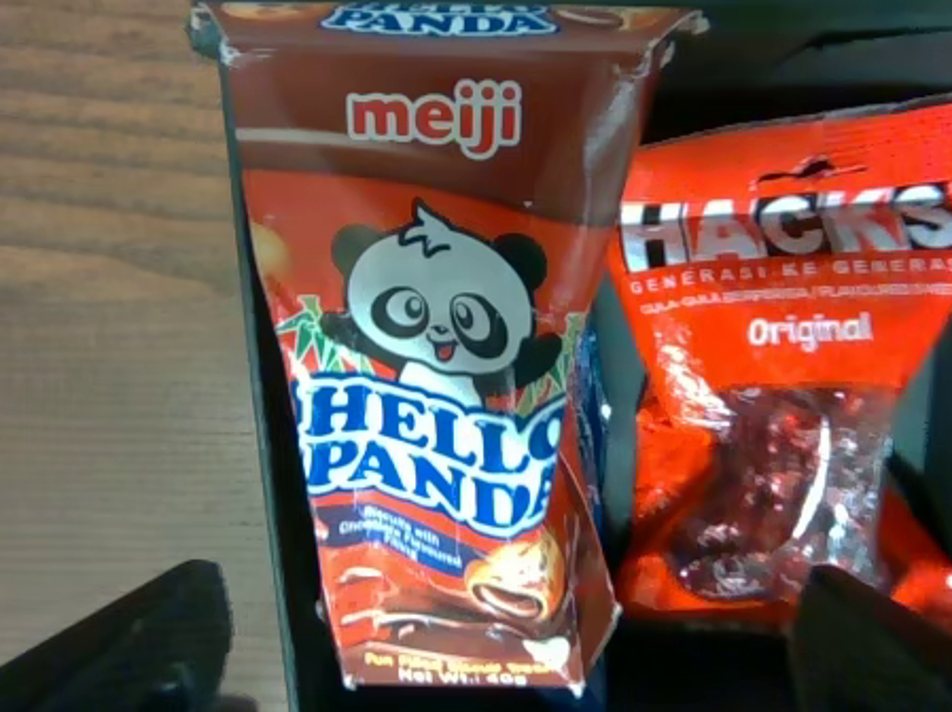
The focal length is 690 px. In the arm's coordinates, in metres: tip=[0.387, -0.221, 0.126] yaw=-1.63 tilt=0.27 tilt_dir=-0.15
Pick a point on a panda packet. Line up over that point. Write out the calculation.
Panda packet: pixel (437, 119)
Spot straight below the gripper: (496, 524)
Gap right in the image ≈ -0.008 m
Gap up in the image ≈ 0.065 m
Image right, in the arm's axes = (cos(yaw), sin(yaw)) = (cos(-1.63), sin(-1.63)) = (-0.059, -0.998)
Image up, in the arm's axes = (-sin(yaw), cos(yaw)) = (0.998, -0.059)
Move = gap right × image right + gap up × image up = -0.008 × (-0.059, -0.998) + 0.065 × (0.998, -0.059) = (0.065, 0.004) m
Target = tip + move = (0.387, -0.221) + (0.065, 0.004) = (0.452, -0.217) m
Distance to move = √(0.065² + 0.004²) = 0.065 m
Lined up to begin with (within 0.02 m)? 0.065 ≥ 0.02, so no
